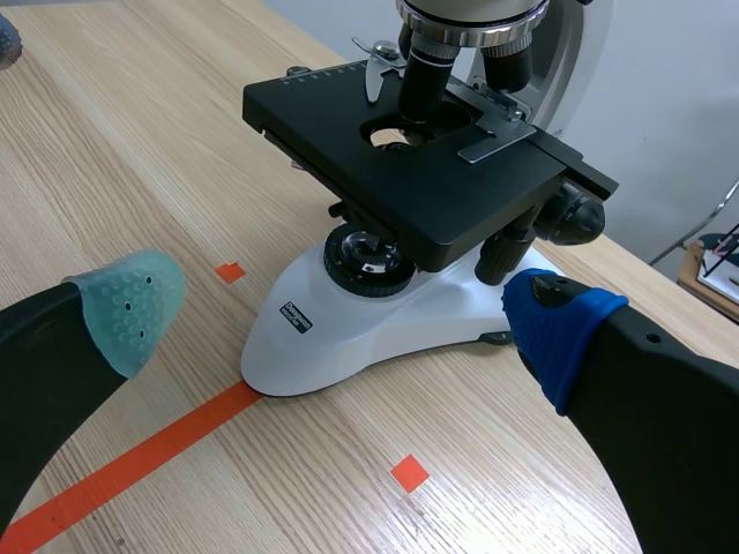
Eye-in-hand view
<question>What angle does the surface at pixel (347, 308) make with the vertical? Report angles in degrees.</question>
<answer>57°.</answer>
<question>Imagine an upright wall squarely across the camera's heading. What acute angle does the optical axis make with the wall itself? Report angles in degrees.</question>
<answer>43°.</answer>
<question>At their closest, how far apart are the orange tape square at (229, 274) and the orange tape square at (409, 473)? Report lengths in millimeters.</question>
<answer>198 mm.</answer>
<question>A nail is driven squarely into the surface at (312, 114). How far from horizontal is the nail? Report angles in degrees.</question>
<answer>88°.</answer>
